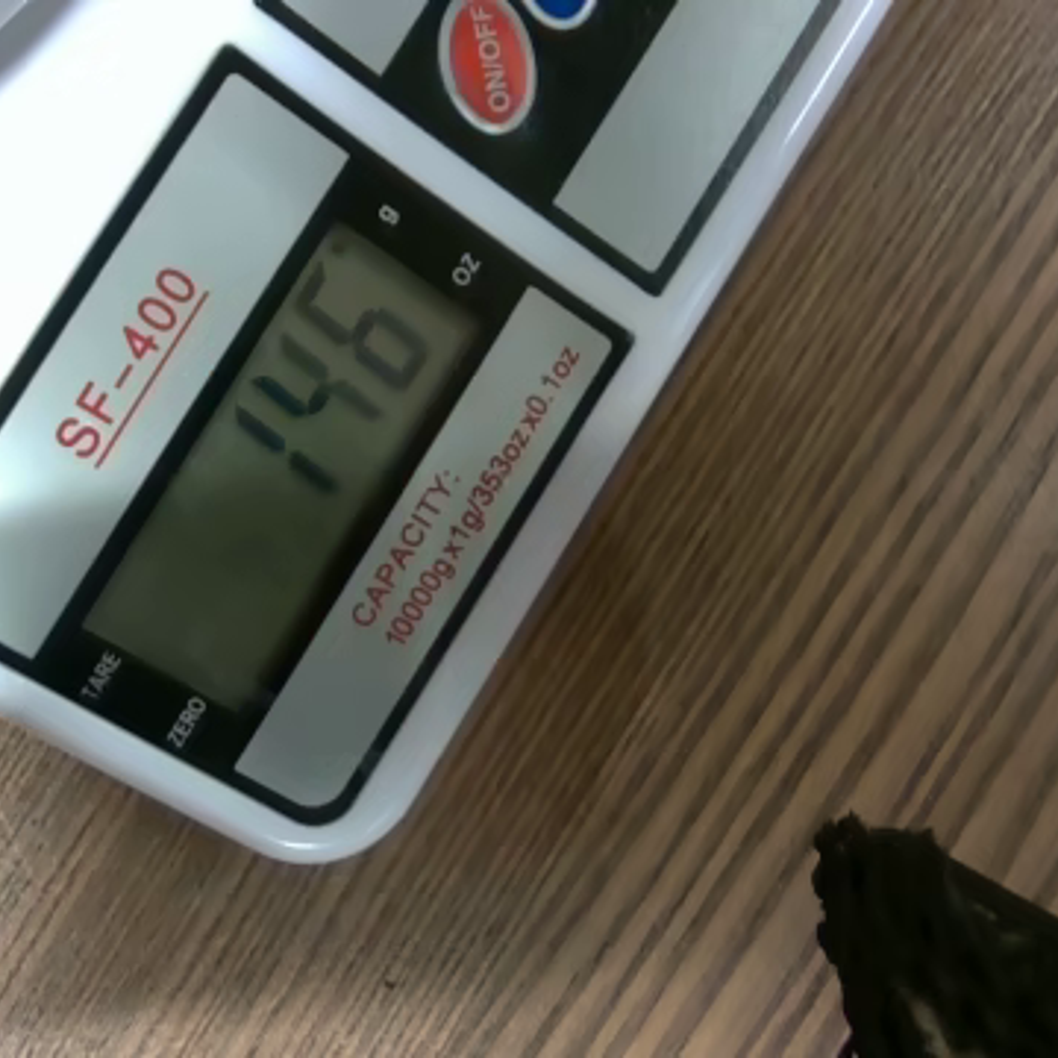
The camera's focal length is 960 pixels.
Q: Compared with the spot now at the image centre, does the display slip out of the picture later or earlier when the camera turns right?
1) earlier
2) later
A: 1
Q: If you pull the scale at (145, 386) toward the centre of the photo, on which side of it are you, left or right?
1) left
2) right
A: 2
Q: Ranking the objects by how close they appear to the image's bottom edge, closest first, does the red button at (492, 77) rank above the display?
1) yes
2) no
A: 2
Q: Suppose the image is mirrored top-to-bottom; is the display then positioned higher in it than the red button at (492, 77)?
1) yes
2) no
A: 1
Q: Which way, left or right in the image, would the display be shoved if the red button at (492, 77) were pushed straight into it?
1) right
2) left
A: 2
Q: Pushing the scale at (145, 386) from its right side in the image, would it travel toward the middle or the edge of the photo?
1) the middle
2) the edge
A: 2
